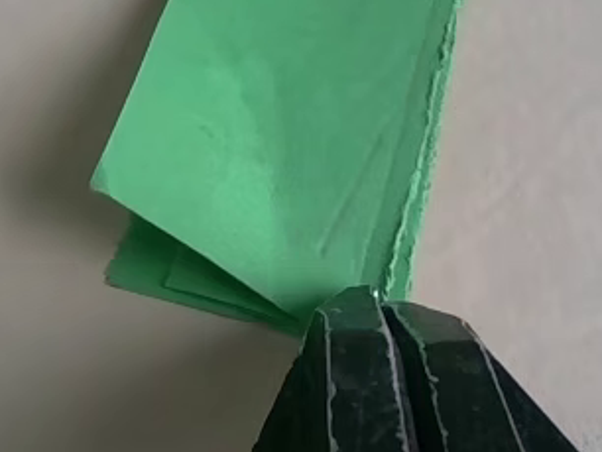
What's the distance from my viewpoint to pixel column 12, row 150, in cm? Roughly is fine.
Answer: 12 centimetres.
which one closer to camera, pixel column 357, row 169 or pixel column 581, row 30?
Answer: Pixel column 357, row 169.
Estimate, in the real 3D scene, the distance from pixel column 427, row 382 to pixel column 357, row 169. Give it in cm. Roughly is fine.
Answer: 4 centimetres.
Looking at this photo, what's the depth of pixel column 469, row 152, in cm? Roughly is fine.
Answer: 12 centimetres.
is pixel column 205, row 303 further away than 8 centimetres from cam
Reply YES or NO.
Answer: YES.
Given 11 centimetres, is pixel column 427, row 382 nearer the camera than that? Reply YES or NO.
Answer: YES.
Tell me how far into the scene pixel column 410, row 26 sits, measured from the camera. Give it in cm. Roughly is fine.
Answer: 12 centimetres.
